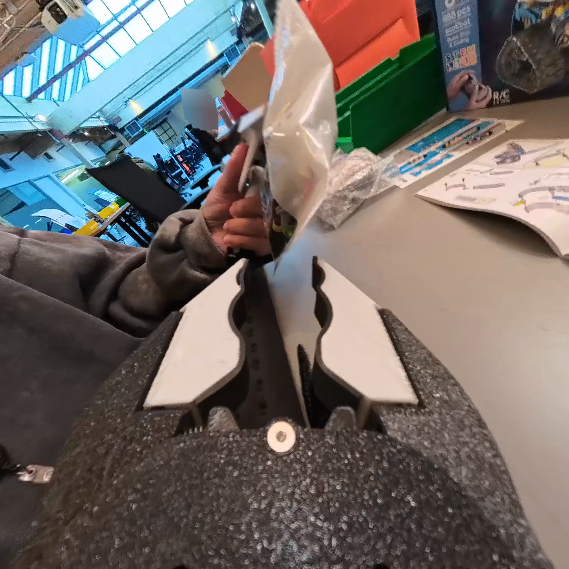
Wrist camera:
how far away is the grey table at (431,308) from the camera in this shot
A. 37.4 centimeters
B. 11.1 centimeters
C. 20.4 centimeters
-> C. 20.4 centimeters
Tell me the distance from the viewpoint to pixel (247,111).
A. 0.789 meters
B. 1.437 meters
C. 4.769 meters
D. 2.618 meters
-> D. 2.618 meters
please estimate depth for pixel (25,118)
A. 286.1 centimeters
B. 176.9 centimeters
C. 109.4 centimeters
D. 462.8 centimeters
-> D. 462.8 centimeters
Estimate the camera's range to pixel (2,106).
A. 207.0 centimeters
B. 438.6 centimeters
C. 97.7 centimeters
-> B. 438.6 centimeters
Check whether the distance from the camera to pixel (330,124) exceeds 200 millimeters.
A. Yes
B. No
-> B. No
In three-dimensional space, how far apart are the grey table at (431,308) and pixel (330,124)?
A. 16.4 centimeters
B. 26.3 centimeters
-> A. 16.4 centimeters
